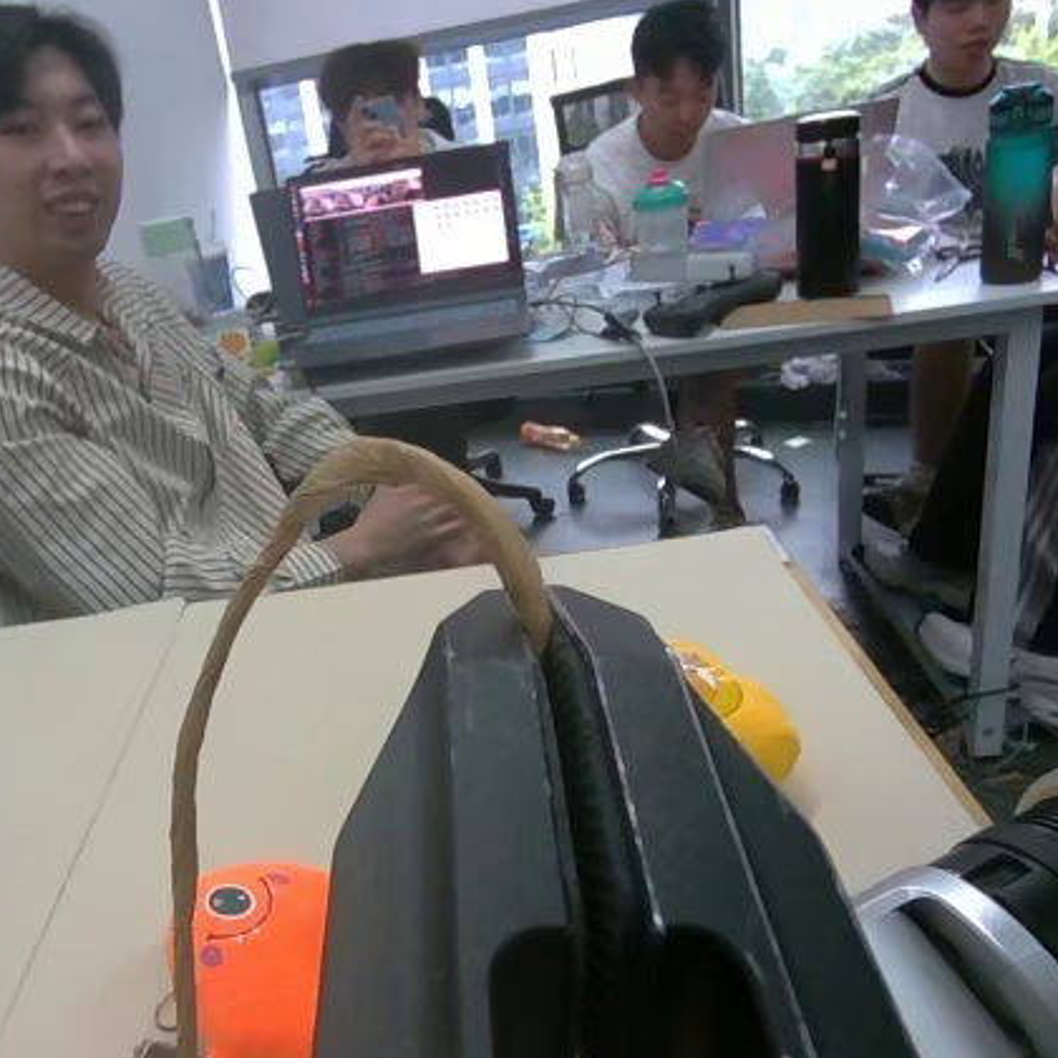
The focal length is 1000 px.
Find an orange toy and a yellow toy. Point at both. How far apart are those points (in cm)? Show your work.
Orange toy: pixel (258, 913), depth ≈ 37.9 cm
Yellow toy: pixel (751, 711), depth ≈ 46.3 cm
Offset across the image ≈ 22.6 cm
Depth offset = 46.3 - 37.9 = 8.4 cm
Distance = √(offset across the image² + depth offset²) = √(22.6² + 8.4²) = 24.1 cm
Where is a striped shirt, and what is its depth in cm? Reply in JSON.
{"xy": [102, 467], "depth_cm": 89.7}
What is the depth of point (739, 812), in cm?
6.6
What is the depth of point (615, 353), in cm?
116.7
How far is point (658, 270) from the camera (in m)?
1.41
